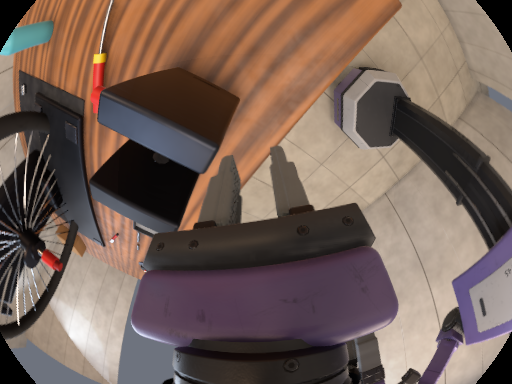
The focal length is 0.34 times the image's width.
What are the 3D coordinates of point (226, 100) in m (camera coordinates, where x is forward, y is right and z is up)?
(0.239, -0.045, 0.138)

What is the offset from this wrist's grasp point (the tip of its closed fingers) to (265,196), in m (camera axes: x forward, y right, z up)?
(1.342, 0.082, -0.062)

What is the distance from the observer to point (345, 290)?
4.0 centimetres

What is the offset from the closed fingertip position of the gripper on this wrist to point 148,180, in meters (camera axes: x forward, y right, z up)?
(0.055, -0.144, -0.008)

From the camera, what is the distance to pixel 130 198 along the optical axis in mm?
175

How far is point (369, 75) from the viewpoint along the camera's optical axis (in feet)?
2.011

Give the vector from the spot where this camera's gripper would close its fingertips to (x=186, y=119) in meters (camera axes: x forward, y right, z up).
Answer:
(-0.007, -0.063, 0.043)

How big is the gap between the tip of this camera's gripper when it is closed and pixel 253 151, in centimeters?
23.0

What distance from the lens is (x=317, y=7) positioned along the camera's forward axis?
0.164 meters

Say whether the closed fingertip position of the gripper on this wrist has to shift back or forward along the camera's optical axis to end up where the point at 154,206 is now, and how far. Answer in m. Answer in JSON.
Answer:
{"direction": "forward", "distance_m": 0.039}

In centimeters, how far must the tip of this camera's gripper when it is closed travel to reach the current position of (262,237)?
9.8

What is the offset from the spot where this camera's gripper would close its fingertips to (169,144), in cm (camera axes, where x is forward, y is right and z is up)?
(-0.9, -7.7, 1.9)

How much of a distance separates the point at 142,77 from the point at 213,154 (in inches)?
5.73

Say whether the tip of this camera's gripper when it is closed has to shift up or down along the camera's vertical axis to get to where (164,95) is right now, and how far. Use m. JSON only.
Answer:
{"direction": "up", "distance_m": 0.079}

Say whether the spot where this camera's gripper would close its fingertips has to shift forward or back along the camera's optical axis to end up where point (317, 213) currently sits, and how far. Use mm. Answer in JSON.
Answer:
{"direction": "back", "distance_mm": 86}

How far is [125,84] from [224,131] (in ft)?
0.411

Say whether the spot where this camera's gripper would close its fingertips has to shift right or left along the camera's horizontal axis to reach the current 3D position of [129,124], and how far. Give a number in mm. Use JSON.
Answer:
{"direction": "left", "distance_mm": 116}

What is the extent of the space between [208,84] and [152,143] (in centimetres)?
17.4

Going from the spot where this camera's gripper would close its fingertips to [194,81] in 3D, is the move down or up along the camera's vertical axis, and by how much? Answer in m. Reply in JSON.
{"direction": "up", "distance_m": 0.149}

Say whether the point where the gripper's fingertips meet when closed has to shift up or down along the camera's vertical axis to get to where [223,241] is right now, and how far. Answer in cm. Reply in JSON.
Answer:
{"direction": "down", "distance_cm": 4.3}
